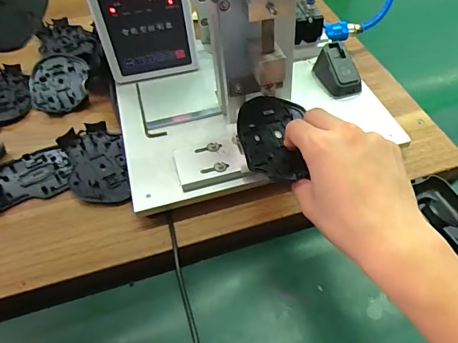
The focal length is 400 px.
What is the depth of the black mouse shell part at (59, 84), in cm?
55.1
